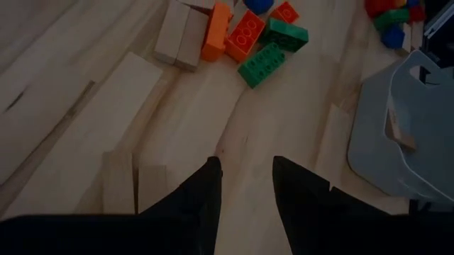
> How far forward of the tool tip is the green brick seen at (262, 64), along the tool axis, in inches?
Looks like 8.4 in.
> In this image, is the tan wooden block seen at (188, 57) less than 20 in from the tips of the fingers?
yep
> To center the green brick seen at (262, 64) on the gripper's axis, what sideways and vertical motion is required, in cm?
To line the gripper up with the green brick seen at (262, 64) in its own frame, it should move 3.3 cm right and 3.4 cm up.
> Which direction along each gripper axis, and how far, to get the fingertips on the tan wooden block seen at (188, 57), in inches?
Move the gripper 2.3 in left, 1.7 in up and 7.1 in forward.
